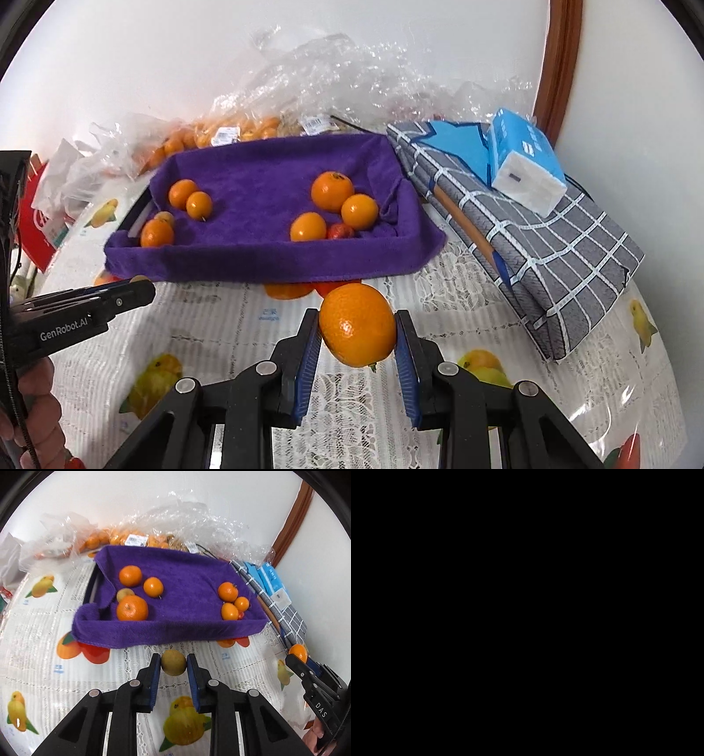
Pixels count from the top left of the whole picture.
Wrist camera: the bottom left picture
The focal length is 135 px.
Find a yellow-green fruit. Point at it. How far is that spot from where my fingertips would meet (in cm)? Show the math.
Where the fingertips would meet: at (172, 658), depth ~ 13.1 cm
Yellow-green fruit: at (173, 662), depth ~ 11.7 cm
Ahead = object depth - fingertip depth = 11.7 - 13.1 = -1.4 cm
Right of the fingertips ~ 0.1 cm
Down from the fingertips ~ 0.0 cm
Straight-line distance = sqrt(ahead**2 + right**2 + down**2) = sqrt((-1.4)**2 + 0.1**2 + 0.0**2) = 1.4 cm
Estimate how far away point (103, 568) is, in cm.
19.3
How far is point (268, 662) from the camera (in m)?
0.214
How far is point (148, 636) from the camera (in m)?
0.158
